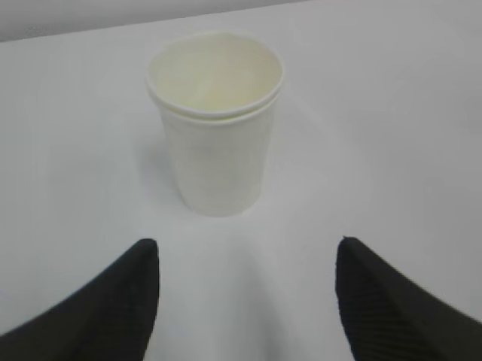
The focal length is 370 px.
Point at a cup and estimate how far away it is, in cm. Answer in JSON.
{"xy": [213, 82], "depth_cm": 22.7}
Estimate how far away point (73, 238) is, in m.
0.214
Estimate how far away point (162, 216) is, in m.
0.226
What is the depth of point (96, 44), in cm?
38.3
